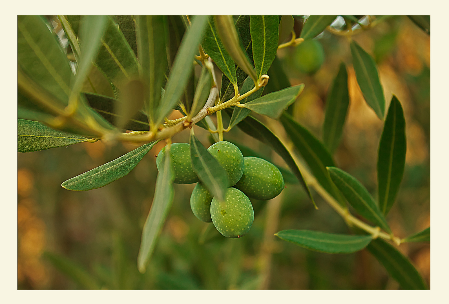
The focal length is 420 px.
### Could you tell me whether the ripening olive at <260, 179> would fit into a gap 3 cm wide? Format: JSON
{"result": true}

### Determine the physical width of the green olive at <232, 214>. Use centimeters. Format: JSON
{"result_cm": 1.9}

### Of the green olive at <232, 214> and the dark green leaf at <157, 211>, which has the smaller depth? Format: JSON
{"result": "dark green leaf"}

